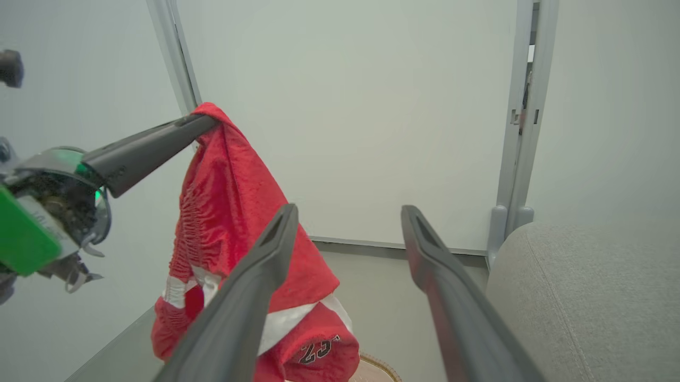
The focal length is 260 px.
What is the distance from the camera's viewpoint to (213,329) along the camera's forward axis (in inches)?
2.27

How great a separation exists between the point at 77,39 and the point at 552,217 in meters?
1.242

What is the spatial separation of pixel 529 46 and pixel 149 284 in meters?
1.148

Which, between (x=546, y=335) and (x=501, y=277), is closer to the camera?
(x=546, y=335)

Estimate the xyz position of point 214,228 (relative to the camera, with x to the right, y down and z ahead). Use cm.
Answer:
(-8.6, 2.6, 17.9)

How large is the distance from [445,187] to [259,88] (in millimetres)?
651

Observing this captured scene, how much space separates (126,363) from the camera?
0.664 meters

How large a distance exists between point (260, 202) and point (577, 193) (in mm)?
819

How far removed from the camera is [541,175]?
26.16 inches

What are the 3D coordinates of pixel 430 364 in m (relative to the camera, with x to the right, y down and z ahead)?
(0.207, 0.390, 0.580)

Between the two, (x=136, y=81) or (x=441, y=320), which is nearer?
(x=441, y=320)

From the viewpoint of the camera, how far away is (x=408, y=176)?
0.783 meters

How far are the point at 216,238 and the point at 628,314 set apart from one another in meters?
0.411

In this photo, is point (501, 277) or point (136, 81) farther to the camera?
point (136, 81)

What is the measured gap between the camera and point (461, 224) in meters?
0.784

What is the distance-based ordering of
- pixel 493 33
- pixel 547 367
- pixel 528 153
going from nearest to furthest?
pixel 547 367, pixel 493 33, pixel 528 153

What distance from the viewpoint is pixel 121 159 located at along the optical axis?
14.5cm

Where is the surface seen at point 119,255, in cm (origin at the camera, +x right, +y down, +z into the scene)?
(-55.7, 16.2, 64.4)

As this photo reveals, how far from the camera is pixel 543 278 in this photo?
35.3cm

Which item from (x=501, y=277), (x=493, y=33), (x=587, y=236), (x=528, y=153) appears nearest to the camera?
(x=587, y=236)

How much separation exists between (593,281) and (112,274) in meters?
0.941

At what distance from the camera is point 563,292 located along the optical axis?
31.8cm

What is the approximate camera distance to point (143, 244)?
0.703 m
